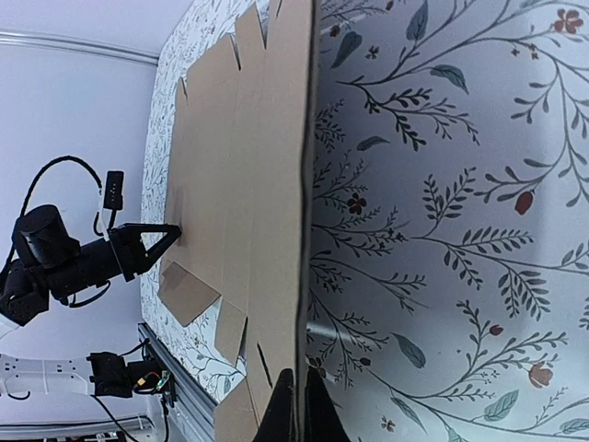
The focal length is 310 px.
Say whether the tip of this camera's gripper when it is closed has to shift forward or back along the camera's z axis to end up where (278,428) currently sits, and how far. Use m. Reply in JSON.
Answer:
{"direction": "back", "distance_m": 0.032}

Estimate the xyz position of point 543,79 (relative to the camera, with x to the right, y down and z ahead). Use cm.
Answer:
(11.4, -6.5, 10.4)

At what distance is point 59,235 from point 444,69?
0.425 m

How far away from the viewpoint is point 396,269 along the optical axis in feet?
0.554

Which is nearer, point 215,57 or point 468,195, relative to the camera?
point 468,195

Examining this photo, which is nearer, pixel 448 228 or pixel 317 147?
pixel 448 228

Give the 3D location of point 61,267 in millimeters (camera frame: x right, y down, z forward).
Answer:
(-306, 63, 328)

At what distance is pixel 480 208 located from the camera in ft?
0.434

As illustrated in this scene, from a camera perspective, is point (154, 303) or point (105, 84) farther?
point (105, 84)

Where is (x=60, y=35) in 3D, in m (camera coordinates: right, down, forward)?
(-0.611, -0.477, 0.555)

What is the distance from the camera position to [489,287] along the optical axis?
0.415ft

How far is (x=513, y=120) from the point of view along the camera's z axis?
118mm

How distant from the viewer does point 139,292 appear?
2.400ft

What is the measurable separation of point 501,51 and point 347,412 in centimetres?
23.8

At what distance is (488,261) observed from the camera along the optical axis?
128 mm

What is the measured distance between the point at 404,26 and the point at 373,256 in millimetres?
146

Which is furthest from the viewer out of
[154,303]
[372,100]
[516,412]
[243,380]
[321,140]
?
[154,303]

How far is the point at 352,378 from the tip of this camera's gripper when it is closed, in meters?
0.113

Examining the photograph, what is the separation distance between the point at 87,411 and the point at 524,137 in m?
0.997

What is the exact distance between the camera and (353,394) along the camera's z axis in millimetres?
185

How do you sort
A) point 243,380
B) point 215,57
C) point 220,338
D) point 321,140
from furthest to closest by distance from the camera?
point 215,57 → point 220,338 → point 243,380 → point 321,140

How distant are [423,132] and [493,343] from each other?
11.5cm

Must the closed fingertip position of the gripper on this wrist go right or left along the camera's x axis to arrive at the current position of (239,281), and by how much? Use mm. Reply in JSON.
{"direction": "left", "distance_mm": 55}

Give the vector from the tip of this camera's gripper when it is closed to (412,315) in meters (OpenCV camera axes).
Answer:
(0.063, 0.000, 0.065)

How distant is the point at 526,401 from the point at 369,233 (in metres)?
0.130

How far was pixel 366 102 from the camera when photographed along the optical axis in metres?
0.189

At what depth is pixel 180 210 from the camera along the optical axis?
447 mm
